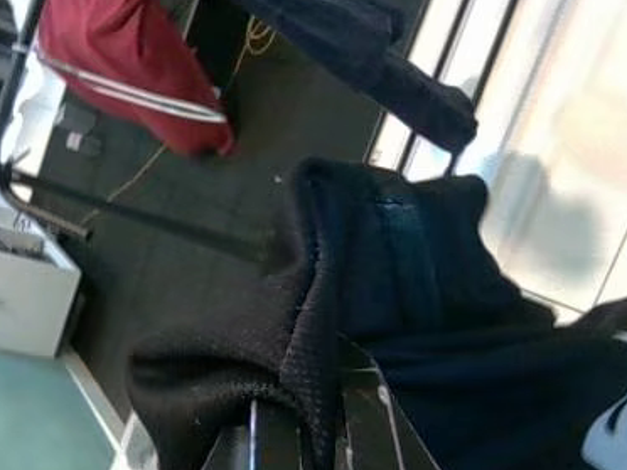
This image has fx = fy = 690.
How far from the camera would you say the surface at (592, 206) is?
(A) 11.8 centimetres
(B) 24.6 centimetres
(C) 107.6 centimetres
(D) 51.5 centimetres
C
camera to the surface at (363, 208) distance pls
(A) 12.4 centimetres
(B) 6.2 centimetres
A
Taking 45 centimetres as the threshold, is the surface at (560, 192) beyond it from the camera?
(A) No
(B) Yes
B
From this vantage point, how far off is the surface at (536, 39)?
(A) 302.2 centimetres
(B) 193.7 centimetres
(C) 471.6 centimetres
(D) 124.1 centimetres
D
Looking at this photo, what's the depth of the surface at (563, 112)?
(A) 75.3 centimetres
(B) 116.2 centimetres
B
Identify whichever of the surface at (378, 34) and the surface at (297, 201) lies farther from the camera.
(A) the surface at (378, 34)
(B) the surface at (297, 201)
A
